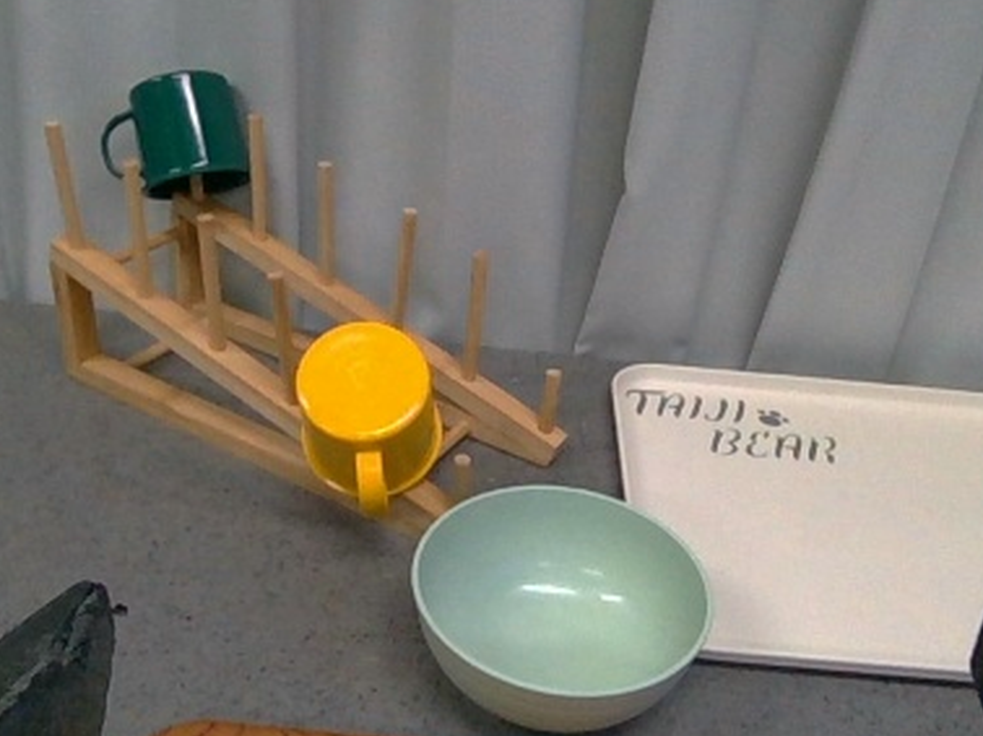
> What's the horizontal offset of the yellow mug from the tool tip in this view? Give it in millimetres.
41 mm to the left
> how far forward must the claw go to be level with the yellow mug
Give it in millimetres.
358 mm
